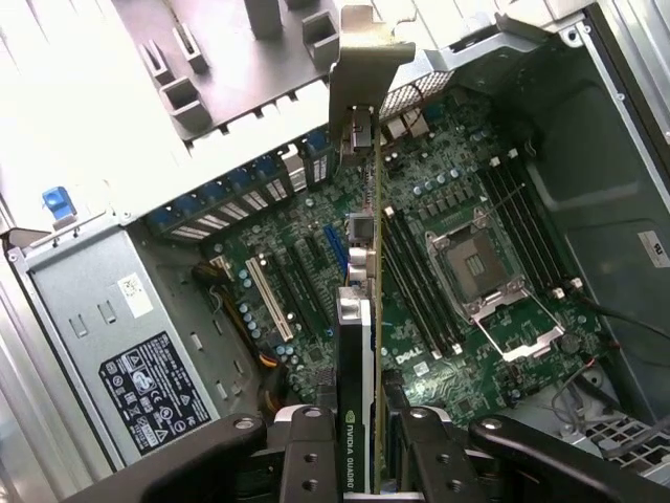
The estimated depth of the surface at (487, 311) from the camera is 0.402 m.
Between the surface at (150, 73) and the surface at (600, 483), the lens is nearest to the surface at (600, 483).
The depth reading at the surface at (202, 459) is 0.085 m.
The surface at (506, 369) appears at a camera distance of 0.415 m.
